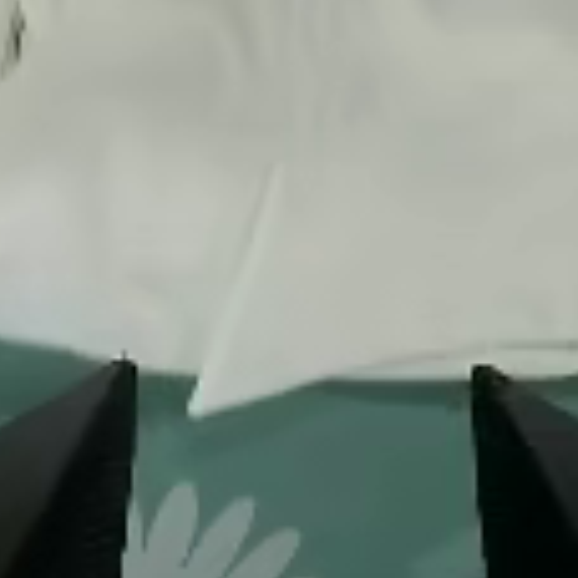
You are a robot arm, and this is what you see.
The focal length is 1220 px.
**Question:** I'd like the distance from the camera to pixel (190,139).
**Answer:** 12.1 inches.

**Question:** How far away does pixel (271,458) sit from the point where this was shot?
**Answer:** 13.5 inches.

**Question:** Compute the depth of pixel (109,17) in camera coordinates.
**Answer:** 11.3 inches.

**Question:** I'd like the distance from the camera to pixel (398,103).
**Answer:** 13.5 inches.

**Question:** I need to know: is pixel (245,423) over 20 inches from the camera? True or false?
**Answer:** False.

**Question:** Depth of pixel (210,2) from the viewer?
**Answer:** 11.9 inches.

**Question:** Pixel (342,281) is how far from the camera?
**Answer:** 13.6 inches.

